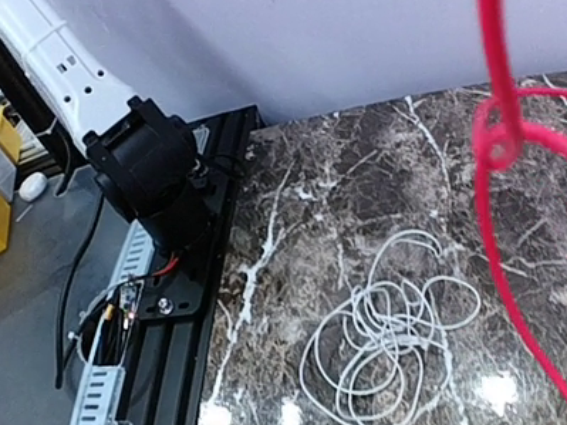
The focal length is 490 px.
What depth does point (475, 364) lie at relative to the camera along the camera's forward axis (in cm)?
30.0

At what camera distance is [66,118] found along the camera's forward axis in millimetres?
362

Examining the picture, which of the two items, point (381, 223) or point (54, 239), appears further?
point (54, 239)

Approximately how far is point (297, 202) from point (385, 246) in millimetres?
109

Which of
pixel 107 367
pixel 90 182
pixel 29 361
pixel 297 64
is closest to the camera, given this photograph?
pixel 107 367

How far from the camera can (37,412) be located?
393 millimetres

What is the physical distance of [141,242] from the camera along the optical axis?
1.659 feet

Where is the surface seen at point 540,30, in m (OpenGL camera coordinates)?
(0.296, 0.218, -0.490)

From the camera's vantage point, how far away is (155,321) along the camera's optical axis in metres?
0.420

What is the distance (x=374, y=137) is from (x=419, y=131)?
0.048 m

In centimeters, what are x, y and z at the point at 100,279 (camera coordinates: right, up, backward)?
(-19.6, -6.9, -49.1)

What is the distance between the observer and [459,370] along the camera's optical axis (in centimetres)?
30.2

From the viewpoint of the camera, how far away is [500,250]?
35.4 cm

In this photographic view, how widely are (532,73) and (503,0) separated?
101 mm

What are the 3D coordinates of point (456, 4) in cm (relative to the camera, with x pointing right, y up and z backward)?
(19.1, 23.5, -49.0)

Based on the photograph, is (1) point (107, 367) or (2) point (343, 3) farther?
(2) point (343, 3)

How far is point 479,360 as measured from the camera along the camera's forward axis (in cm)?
30.1

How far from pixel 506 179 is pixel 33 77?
416 mm

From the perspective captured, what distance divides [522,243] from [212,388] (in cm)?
26.9

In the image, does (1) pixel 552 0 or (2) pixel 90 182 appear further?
(2) pixel 90 182

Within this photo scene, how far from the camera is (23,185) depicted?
681mm

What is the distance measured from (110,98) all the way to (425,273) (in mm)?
286

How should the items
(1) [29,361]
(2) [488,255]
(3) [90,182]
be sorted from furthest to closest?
(3) [90,182], (1) [29,361], (2) [488,255]
